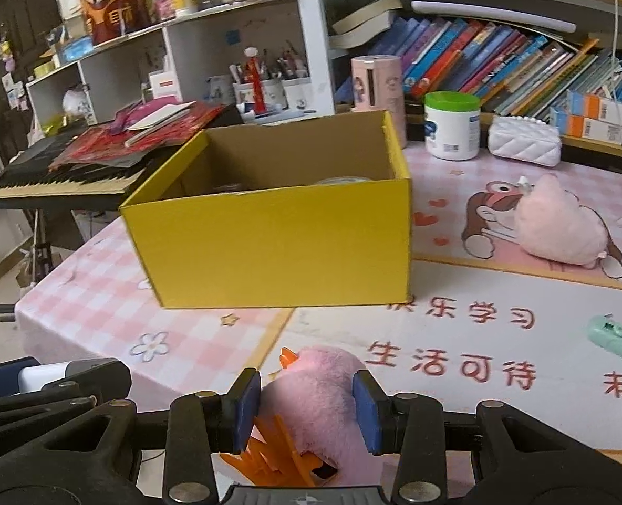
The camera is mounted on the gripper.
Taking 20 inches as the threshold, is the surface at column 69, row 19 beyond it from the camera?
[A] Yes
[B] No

A

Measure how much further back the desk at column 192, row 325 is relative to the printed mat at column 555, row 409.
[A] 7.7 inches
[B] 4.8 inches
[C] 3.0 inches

B

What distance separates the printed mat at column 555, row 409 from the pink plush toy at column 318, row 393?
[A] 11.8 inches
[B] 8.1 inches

B

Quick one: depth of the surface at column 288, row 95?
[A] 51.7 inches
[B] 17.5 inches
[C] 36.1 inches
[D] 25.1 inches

C

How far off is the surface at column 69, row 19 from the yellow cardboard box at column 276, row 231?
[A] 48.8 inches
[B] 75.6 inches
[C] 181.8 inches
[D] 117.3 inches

A

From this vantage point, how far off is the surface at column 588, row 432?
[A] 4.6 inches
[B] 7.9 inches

B

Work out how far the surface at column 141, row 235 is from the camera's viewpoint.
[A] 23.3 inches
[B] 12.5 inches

B

